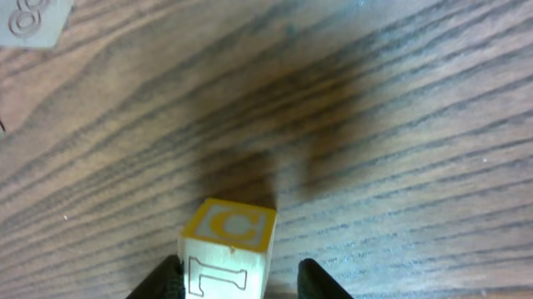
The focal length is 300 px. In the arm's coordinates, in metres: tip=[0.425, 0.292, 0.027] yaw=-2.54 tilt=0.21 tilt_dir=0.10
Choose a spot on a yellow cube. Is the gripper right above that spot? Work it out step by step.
Yellow cube: pixel (227, 235)
Where the gripper would land: (247, 273)
Gap right in the picture ≈ -0.006 m
Gap up in the picture ≈ 0.012 m
Picture right, in the arm's axes = (cos(yaw), sin(yaw)) = (cos(-2.54), sin(-2.54)) = (-0.824, -0.566)
Picture up, in the arm's axes = (-sin(yaw), cos(yaw)) = (0.566, -0.824)
Move = gap right · picture right + gap up · picture up = -0.006 · (-0.824, -0.566) + 0.012 · (0.566, -0.824) = (0.012, -0.006) m
New position = tip + move = (0.425, 0.292) + (0.012, -0.006) = (0.437, 0.286) m
Length of the move = √(0.012² + (-0.006)²) = 0.013 m
Lined up (within 0.02 m)? 0.013 < 0.02, so yes
